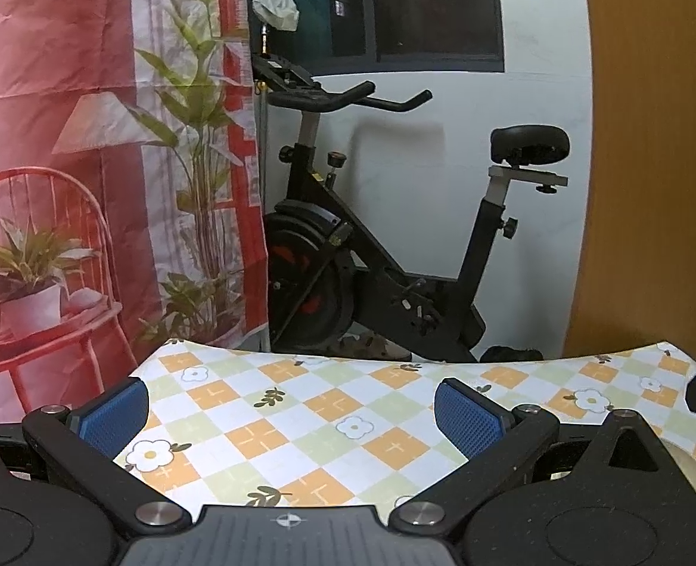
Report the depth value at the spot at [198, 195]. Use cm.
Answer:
approximately 107.7 centimeters
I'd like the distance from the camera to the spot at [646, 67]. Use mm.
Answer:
approximately 539 millimeters
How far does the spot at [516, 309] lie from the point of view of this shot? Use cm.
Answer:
approximately 141.2 centimeters
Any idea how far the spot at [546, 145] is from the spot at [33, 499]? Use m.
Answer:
approximately 1.047 meters
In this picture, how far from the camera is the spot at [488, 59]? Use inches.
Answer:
approximately 48.9 inches
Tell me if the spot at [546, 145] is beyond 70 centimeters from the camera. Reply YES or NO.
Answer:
YES
